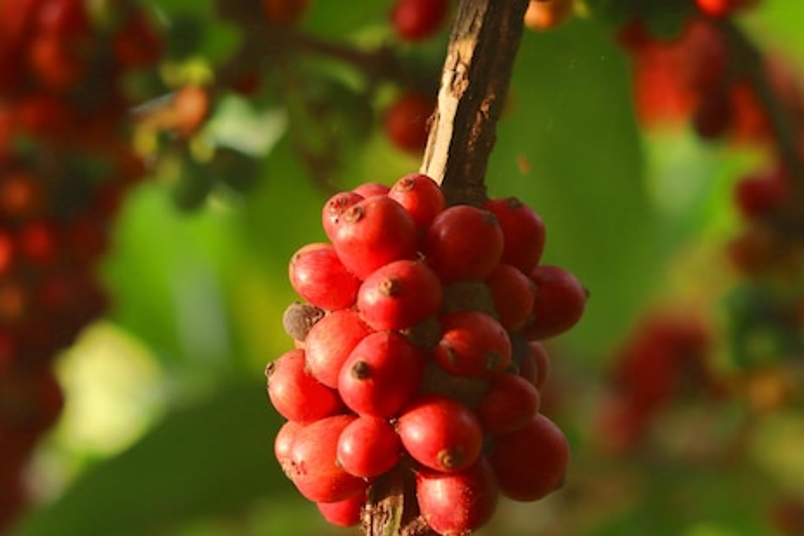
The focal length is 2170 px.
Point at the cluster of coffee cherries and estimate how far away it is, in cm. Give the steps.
Location: (423, 354)
Edge pixels: (427, 521), (434, 181)
Span in pixels = sqrt((434 - 427)**2 + (521 - 181)**2) = 340 px
True span ~ 5.2 cm
Depth = focal length * true span / span in pixels = 2170 * 5.2 / 340 = 33.2 cm
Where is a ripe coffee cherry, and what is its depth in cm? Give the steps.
Location: (531, 460)
Edge pixels: (505, 495), (557, 425)
Span in pixels = sqrt((557 - 505)**2 + (495 - 425)**2) = 87 px
True span ~ 1.3 cm
Depth = focal length * true span / span in pixels = 2170 * 1.3 / 87 = 32.4 cm
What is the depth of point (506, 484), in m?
0.336
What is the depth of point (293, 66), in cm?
48.9
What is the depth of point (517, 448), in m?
0.336
